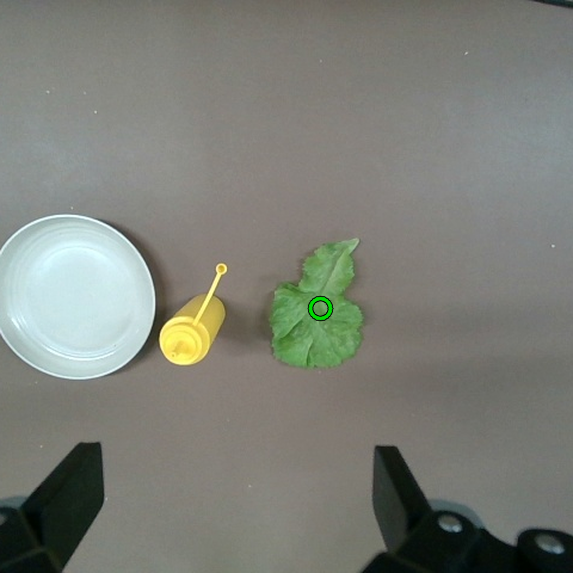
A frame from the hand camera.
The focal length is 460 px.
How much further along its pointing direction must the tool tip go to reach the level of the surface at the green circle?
38.8 cm forward.
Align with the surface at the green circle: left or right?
Right, as far as I can tell.
